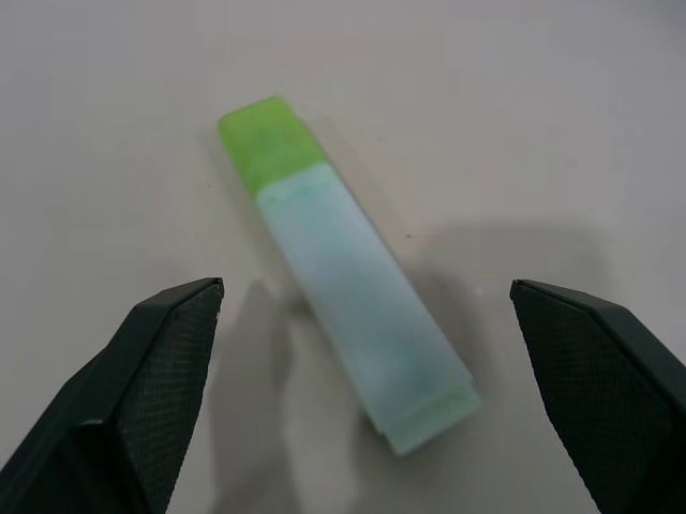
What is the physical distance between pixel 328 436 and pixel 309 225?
0.055m

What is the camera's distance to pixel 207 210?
0.135m

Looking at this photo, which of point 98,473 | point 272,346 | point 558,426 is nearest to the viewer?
point 98,473

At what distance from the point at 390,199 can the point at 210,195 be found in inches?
2.30

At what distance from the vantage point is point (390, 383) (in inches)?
3.82

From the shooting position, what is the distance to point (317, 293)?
0.354 ft

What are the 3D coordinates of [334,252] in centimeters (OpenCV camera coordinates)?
(-0.2, -0.2, 11.1)

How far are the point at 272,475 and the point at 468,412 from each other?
50 mm

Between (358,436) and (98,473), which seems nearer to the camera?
(98,473)

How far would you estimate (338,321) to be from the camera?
0.342ft

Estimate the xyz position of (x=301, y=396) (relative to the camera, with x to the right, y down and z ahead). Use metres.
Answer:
(-0.011, 0.036, 0.111)

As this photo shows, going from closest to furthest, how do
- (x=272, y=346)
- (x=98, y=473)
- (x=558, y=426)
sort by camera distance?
1. (x=98, y=473)
2. (x=558, y=426)
3. (x=272, y=346)

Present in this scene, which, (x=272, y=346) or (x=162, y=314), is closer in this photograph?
(x=162, y=314)

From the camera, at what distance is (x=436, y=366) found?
0.100 meters

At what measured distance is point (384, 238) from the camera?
13.2 centimetres

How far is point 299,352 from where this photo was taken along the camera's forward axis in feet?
0.383

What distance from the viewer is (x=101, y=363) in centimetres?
6.2

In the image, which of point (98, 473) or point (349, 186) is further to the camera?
point (349, 186)

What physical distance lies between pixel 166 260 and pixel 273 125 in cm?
5.2

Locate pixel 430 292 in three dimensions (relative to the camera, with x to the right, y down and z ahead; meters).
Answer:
(0.026, 0.010, 0.124)

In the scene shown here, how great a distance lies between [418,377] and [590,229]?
0.076 metres

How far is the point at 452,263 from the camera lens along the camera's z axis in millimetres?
127

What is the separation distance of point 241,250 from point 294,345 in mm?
34
